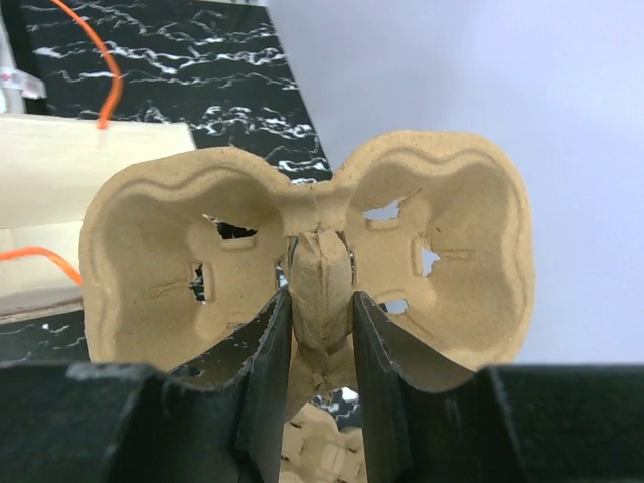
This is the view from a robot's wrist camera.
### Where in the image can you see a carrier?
(433, 252)

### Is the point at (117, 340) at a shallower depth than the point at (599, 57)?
Yep

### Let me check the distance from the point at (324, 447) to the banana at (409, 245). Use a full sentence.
I'd need a view that shows the banana, and this one doesn't.

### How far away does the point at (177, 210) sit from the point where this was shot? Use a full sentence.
The point at (177, 210) appears at a camera distance of 15.6 centimetres.

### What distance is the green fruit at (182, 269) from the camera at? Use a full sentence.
I can't spot any green fruit.

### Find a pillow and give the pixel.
I don't see the pillow anywhere in the frame.

